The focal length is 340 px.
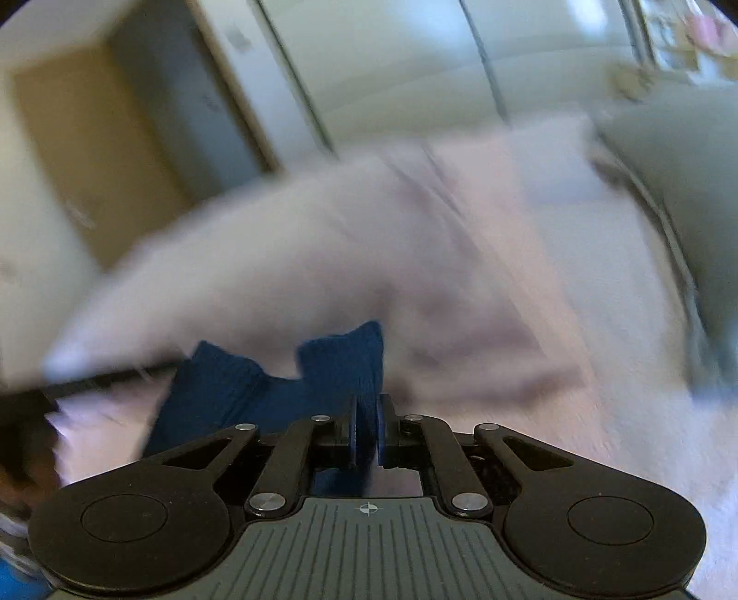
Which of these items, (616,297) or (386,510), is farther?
(616,297)

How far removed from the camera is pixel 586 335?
0.159 meters

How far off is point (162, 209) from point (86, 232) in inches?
18.97

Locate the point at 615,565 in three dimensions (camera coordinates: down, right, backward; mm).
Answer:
(39, 39, -33)

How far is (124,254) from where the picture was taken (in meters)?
1.413

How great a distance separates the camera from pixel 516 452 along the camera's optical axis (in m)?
0.079

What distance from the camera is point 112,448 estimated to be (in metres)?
0.247

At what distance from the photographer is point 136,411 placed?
278mm

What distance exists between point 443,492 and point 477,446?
1.06 inches

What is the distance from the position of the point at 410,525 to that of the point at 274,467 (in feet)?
0.110

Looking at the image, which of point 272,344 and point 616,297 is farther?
point 272,344

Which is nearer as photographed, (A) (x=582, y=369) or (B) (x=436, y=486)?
(B) (x=436, y=486)

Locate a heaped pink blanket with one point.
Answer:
(300, 277)

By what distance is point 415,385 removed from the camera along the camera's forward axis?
0.611 feet

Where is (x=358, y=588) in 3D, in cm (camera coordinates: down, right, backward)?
(3.8, -0.2, -3.8)

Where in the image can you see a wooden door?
[92, 152]

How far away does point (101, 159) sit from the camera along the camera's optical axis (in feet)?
4.088

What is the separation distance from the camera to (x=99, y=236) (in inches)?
50.52

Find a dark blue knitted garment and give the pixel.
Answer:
[323,369]

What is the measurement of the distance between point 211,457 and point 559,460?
0.087 m
